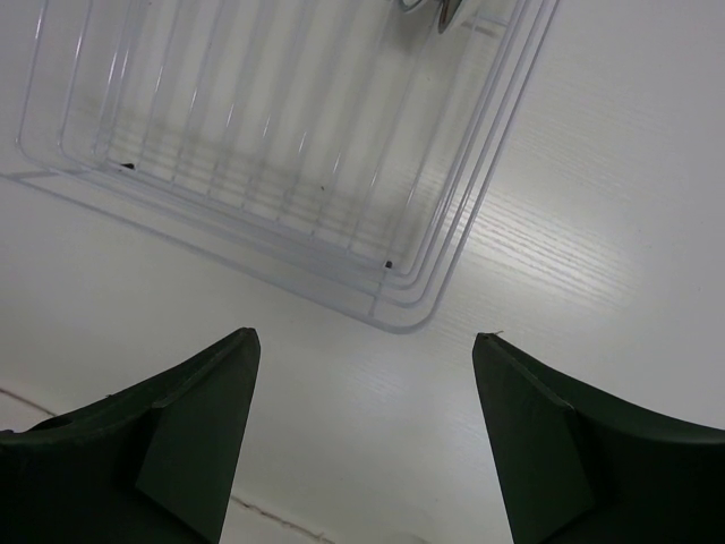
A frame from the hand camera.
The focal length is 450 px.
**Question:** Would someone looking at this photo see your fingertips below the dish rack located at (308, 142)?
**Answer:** Yes.

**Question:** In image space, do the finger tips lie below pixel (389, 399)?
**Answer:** No.

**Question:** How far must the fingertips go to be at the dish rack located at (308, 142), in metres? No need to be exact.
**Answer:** About 0.25 metres.

